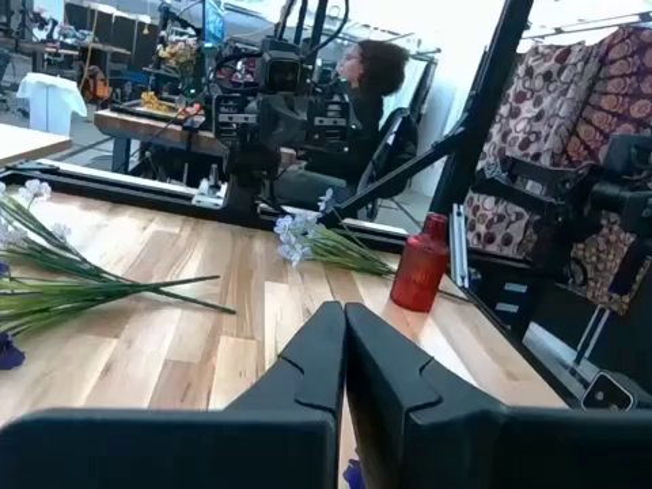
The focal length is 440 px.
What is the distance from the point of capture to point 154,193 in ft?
2.514

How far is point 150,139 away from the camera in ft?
5.390

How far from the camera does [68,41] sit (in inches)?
174.19

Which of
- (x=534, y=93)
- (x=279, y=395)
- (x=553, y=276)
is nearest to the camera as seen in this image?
(x=279, y=395)

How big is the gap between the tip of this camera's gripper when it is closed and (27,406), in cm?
29.2

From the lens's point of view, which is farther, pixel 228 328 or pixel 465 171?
pixel 465 171

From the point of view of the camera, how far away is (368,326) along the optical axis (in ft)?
0.292

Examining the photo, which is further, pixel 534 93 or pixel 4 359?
pixel 534 93

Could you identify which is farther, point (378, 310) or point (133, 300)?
point (378, 310)

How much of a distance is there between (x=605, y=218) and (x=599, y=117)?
2070 mm

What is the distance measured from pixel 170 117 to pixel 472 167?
1.421 m

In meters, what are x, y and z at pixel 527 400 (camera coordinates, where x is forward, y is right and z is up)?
(0.451, 0.204, -0.158)

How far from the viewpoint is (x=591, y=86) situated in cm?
261.5

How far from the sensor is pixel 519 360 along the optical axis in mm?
525

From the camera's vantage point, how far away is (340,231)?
0.771 meters

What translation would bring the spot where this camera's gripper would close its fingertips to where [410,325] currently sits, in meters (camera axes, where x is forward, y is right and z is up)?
(0.437, 0.099, -0.080)

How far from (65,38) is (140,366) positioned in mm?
5281

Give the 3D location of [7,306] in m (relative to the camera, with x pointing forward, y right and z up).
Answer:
(0.348, -0.263, -0.051)

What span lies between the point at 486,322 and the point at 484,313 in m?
0.029

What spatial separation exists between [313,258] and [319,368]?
597 mm

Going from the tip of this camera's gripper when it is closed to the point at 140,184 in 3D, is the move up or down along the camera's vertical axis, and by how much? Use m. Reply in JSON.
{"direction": "up", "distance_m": 0.129}

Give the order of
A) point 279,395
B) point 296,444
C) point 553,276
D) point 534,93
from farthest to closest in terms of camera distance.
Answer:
point 534,93, point 553,276, point 279,395, point 296,444

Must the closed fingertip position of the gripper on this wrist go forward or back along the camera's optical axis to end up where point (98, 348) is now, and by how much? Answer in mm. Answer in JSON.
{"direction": "forward", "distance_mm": 255}

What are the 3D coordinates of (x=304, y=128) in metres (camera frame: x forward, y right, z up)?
(0.551, -0.027, 0.145)

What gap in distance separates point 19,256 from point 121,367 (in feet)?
0.721

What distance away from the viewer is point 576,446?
3.6 cm

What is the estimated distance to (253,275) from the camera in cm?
57.3
